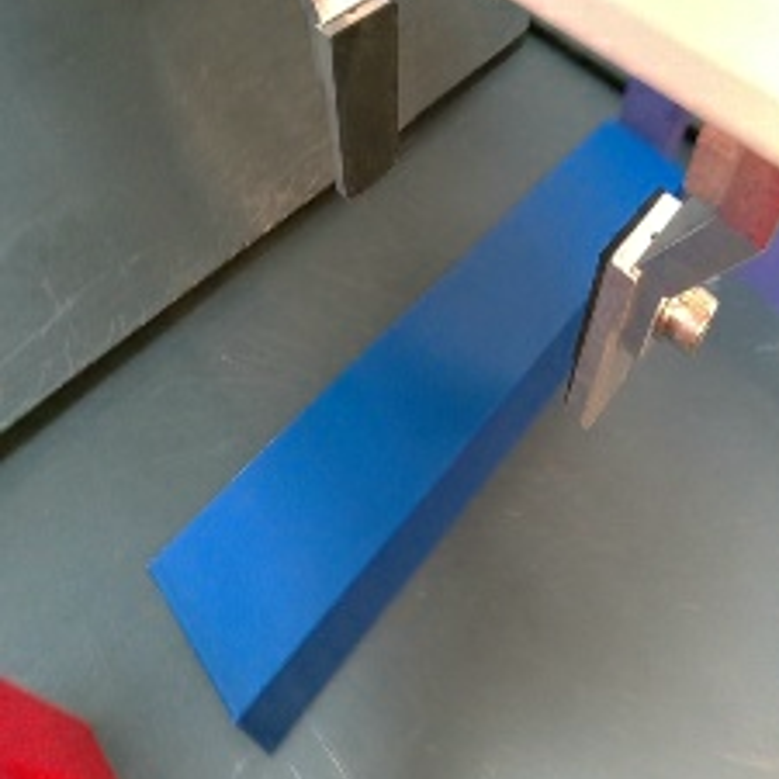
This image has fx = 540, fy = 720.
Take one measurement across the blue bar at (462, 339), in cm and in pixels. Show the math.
Actual span ≈ 19.7 cm
Edges: (205, 664), (626, 132)
Apparent span = √((626 - 205)² + (664 - 132)²) = 678 px
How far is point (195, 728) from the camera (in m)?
0.146
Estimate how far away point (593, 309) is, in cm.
12.6
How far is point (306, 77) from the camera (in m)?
0.227
